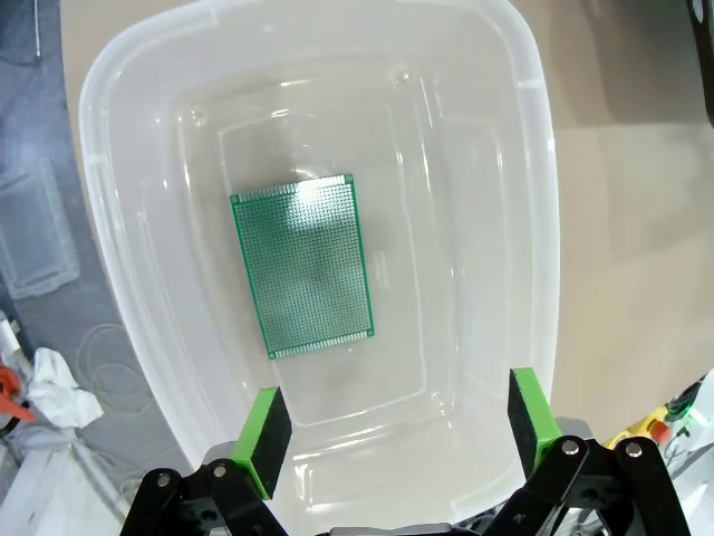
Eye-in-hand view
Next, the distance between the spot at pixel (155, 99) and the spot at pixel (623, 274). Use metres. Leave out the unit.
0.431
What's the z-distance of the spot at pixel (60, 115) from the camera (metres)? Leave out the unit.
0.937
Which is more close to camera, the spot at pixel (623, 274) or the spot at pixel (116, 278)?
spot at pixel (116, 278)
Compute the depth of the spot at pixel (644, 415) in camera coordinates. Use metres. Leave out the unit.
0.451
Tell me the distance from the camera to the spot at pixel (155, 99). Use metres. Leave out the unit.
0.210
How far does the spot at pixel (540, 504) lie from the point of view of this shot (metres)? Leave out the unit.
0.074
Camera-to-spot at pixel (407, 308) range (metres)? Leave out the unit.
0.303
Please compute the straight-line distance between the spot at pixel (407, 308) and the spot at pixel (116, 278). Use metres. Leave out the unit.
0.209
